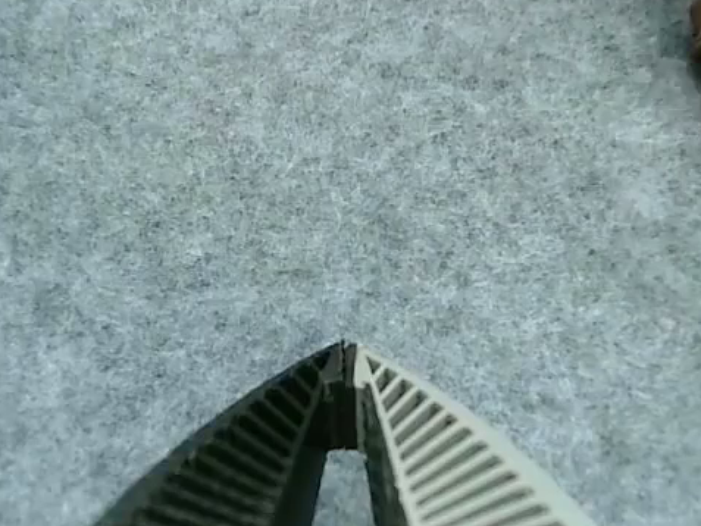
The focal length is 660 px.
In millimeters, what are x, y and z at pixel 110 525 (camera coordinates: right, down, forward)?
(-29, 32, 82)

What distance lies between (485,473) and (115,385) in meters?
0.087

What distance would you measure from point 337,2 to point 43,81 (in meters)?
0.069

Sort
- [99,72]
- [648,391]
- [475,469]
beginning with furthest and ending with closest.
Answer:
[99,72]
[648,391]
[475,469]

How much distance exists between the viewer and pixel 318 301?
140 mm

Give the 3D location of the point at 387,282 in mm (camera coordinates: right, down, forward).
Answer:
(8, 4, 138)

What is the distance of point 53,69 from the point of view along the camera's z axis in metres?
0.153

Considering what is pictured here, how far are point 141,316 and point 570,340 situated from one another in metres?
0.090

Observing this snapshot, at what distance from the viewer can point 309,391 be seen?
115 mm

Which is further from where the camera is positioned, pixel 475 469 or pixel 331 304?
pixel 331 304

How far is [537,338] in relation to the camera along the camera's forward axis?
133 mm

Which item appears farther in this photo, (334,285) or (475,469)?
(334,285)

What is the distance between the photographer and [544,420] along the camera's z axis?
131 millimetres

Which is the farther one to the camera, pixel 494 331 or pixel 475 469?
pixel 494 331

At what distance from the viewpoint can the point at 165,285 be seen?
144 mm

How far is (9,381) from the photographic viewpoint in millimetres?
146

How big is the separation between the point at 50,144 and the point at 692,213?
138 mm

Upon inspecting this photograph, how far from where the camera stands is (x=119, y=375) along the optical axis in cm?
14.4

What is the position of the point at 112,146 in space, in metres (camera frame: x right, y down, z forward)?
(-0.053, -0.026, 0.150)

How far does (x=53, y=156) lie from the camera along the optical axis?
151mm

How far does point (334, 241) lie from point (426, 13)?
0.054 m

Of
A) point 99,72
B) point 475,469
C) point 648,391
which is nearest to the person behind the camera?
point 475,469

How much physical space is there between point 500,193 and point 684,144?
0.038 m
